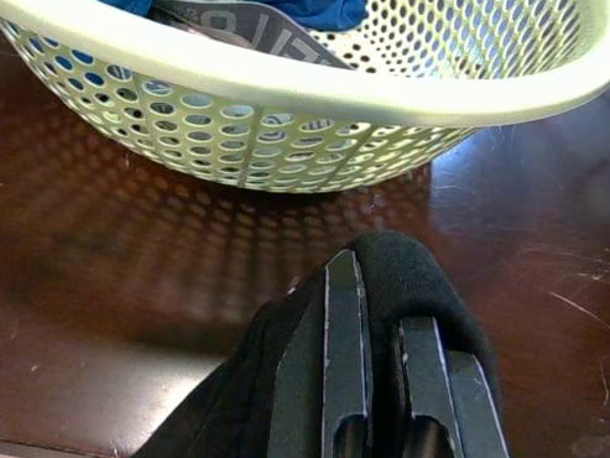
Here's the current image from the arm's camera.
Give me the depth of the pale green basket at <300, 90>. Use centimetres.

10.6 cm

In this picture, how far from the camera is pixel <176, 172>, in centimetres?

21.5 cm

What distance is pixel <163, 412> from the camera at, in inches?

6.2 in

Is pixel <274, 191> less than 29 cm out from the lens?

Yes

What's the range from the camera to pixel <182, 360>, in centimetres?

16.7 cm

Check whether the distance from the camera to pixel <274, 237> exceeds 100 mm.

Yes

